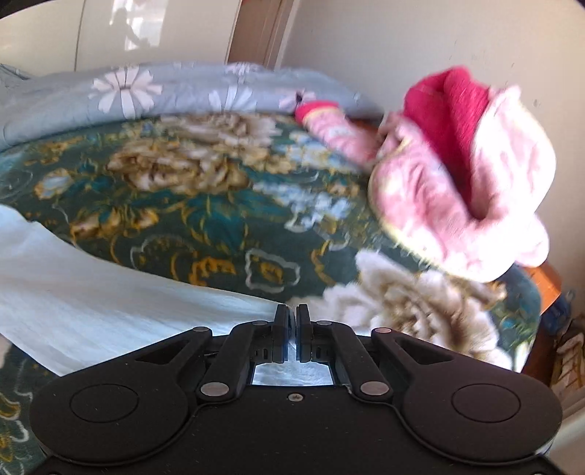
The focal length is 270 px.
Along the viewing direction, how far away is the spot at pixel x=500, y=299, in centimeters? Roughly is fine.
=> 30 cm
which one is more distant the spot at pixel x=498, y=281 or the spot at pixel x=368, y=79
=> the spot at pixel x=368, y=79
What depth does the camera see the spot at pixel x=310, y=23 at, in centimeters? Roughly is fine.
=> 224 cm
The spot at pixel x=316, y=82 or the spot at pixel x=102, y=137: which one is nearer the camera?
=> the spot at pixel x=102, y=137
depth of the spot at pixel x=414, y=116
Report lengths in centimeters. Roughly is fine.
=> 42 cm
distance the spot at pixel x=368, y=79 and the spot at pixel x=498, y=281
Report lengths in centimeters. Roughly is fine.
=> 211 cm
